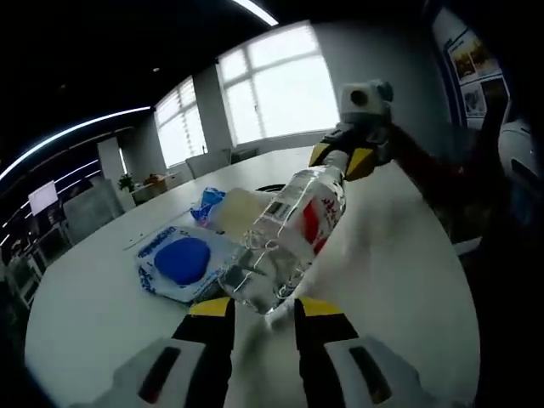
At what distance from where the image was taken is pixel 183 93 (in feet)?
9.727

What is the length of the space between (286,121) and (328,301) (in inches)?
102.58

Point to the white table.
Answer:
[93,297]

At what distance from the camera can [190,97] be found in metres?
2.922

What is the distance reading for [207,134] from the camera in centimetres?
308.4

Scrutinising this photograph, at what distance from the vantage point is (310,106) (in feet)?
6.702

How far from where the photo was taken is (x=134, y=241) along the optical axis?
0.350m

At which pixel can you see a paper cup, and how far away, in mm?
[242,208], 209 mm

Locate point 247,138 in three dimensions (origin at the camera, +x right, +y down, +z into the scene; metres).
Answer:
(-0.357, -1.265, 2.774)

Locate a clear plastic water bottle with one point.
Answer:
(293, 229)

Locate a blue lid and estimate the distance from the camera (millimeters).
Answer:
(183, 259), 220 millimeters

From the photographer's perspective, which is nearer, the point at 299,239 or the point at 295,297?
the point at 299,239

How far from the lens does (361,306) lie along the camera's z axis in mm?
124

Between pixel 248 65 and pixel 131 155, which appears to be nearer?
pixel 248 65

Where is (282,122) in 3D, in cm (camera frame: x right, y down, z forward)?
(19.1, -134.2, 235.8)

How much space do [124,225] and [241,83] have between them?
9.348 feet

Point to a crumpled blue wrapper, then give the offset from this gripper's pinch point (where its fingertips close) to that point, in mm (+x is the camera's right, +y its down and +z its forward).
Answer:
(206, 202), offset (-133, -78, 251)

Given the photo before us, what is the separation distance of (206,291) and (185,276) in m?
0.054

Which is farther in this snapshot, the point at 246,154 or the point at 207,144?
the point at 207,144

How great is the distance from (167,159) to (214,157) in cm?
329.3

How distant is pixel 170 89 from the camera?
9.892 ft

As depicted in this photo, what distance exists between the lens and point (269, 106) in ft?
7.631
